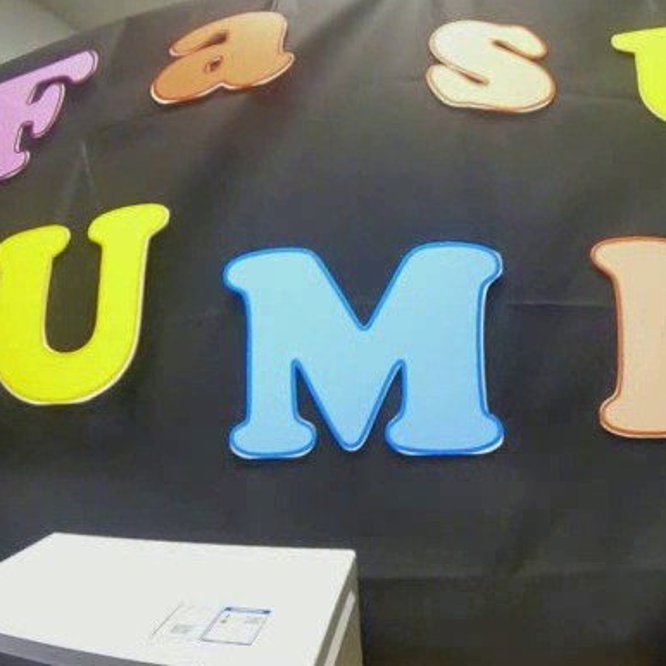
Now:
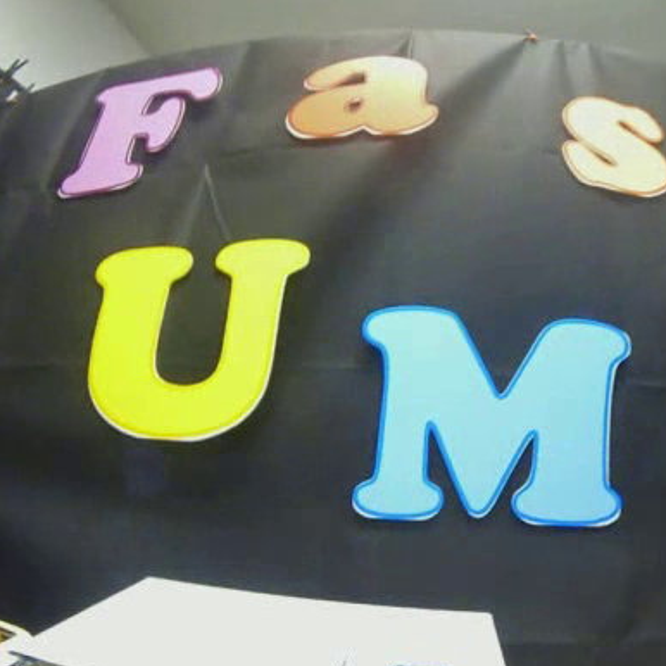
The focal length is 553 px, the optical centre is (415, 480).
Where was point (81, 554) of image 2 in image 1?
[4, 519]
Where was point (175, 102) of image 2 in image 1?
[56, 87]
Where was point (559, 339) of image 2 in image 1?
[424, 263]
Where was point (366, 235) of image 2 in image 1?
[228, 187]
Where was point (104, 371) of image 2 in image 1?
[3, 348]
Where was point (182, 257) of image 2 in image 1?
[60, 233]
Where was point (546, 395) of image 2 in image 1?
[412, 322]
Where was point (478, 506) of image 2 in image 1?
[351, 439]
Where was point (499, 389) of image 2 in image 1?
[362, 320]
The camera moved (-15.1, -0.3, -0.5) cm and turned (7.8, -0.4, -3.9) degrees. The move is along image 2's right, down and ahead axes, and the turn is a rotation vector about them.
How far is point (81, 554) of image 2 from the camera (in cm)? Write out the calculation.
Same point in image 1: (4, 519)
Lens distortion: too large to triangulate
Depth ≈ 65.8 cm
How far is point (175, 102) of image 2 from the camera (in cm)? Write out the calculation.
Same point in image 1: (56, 87)
Lens distortion: too large to triangulate
Depth ≈ 64.6 cm
